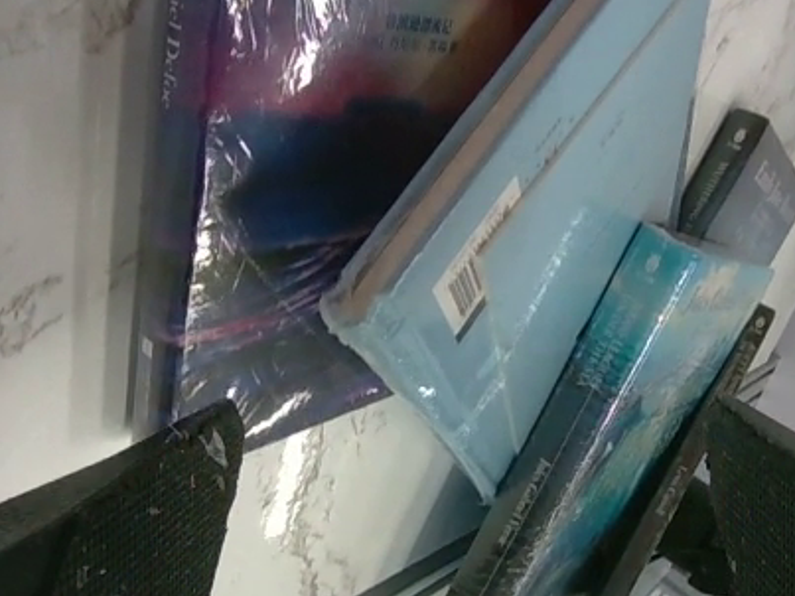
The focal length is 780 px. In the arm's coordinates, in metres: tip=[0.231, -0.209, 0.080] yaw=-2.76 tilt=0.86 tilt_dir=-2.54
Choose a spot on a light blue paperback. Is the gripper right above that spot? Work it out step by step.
Light blue paperback: at (468, 297)
Going straight down, the gripper lands at: (375, 354)
Offset right in the picture ~ 0.031 m
Offset up in the picture ~ -0.004 m
Picture right, in the arm's axes = (cos(yaw), sin(yaw)) = (cos(-2.76), sin(-2.76)) = (-0.928, -0.372)
Picture up, in the arm's axes = (-sin(yaw), cos(yaw)) = (0.372, -0.928)
Move = offset right * picture right + offset up * picture up = 0.031 * (-0.928, -0.372) + (-0.004) * (0.372, -0.928) = (-0.030, -0.008) m
Goal = tip + move = (0.231, -0.209) + (-0.030, -0.008) = (0.201, -0.217) m
Length of the move = sqrt((-0.030)**2 + (-0.008)**2) = 0.031 m
Lined up (within 0.02 m)? 0.031 >= 0.02, so no
